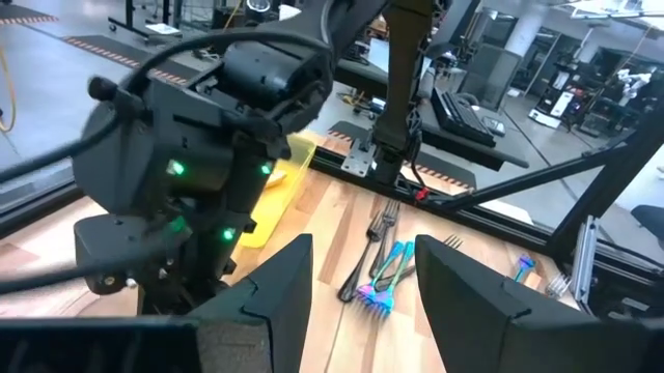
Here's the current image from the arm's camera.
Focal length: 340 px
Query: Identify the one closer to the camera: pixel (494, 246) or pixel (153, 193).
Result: pixel (153, 193)
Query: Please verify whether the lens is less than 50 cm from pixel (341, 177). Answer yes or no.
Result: no
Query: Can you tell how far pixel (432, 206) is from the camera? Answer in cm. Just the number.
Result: 65.7
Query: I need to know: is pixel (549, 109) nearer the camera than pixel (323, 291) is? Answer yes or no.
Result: no
